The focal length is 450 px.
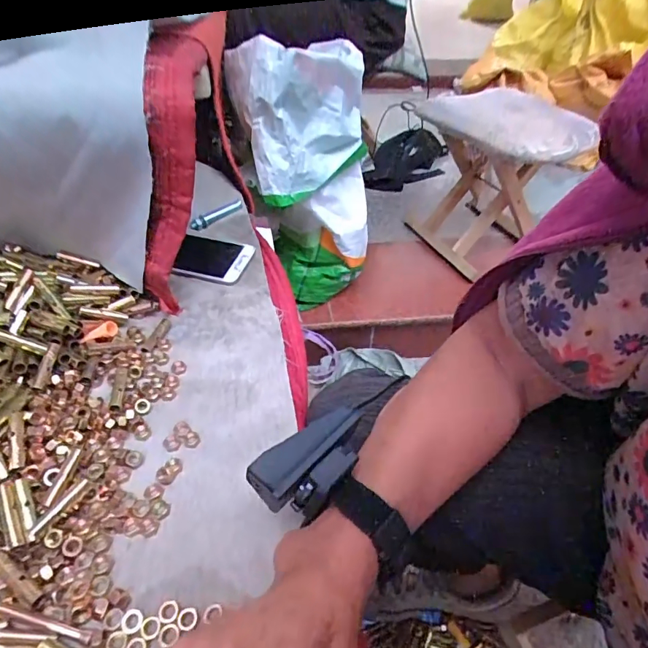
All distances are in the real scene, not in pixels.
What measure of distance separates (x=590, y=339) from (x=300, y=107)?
581 millimetres

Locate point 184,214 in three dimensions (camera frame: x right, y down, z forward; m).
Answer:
(-0.129, -0.102, 0.419)

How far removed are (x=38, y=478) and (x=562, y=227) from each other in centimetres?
38.8

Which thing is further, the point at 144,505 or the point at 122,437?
the point at 122,437

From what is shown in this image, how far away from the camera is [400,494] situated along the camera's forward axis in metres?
0.27

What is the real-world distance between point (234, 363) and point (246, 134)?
1.374 ft

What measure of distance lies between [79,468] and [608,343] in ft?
1.20

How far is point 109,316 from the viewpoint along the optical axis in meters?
0.44

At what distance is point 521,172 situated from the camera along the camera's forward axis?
99.8 centimetres

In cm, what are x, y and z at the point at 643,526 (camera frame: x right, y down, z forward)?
(18.1, 11.5, 25.7)

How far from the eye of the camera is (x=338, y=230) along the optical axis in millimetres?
828

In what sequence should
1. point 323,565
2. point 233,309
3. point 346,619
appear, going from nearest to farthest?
point 346,619 < point 323,565 < point 233,309

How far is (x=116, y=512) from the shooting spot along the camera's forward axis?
0.32 metres

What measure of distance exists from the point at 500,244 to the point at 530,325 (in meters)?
0.87

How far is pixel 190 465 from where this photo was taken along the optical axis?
13.90 inches

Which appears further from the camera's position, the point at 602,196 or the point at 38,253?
the point at 38,253

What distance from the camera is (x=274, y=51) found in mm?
614

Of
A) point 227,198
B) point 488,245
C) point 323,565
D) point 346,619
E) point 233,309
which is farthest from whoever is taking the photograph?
point 488,245

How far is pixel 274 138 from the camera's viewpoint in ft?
2.27

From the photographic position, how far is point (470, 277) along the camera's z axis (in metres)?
1.02

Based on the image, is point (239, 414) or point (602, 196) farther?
point (239, 414)

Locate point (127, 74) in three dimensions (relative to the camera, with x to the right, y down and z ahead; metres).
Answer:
(-0.152, -0.193, 0.350)

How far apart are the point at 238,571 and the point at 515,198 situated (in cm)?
97.2
